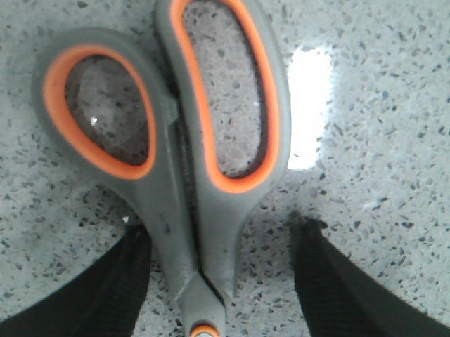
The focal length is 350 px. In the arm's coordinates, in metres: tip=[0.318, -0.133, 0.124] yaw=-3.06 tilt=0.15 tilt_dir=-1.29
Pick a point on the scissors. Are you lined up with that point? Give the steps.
Scissors: pixel (197, 250)
Going straight down, the gripper lands at: (224, 252)
Error right in the image ≈ -0.009 m
Error up in the image ≈ 0.000 m
Image right, in the arm's axes = (cos(yaw), sin(yaw)) = (cos(-3.06), sin(-3.06)) = (-0.997, -0.082)
Image up, in the arm's axes = (-sin(yaw), cos(yaw)) = (0.082, -0.997)
Move = error right × image right + error up × image up = -0.009 × (-0.997, -0.082) + 0.000 × (0.082, -0.997) = (0.009, 0.001) m
Target = tip + move = (0.318, -0.133) + (0.009, 0.001) = (0.327, -0.132) m
Length of the move = √(0.009² + 0.001²) = 0.009 m
Lined up (within 0.02 m)? 0.009 < 0.02, so yes
